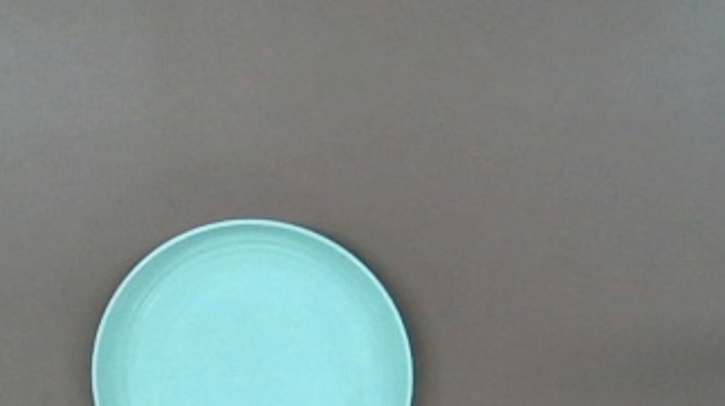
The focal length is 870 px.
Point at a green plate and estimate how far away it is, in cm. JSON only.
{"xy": [250, 373], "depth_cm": 55.7}
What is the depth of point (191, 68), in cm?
52.8
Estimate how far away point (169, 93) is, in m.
0.531
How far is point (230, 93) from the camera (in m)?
0.530
